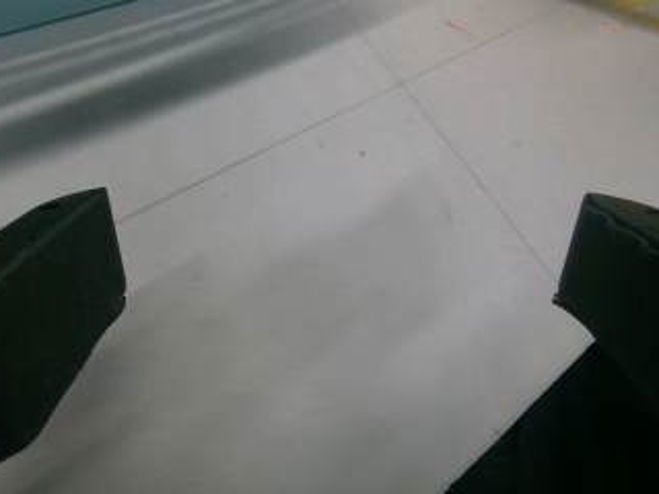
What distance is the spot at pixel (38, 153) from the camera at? 11.9 cm
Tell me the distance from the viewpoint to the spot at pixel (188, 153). 13.1 cm
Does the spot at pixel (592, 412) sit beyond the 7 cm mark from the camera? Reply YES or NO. YES
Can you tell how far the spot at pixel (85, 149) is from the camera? 12.3 cm
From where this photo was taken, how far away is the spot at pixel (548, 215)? 16.0 cm
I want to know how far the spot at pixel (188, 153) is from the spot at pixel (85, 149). 2.8 cm
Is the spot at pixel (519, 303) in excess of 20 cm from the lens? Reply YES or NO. NO
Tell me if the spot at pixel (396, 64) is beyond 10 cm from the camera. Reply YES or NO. YES
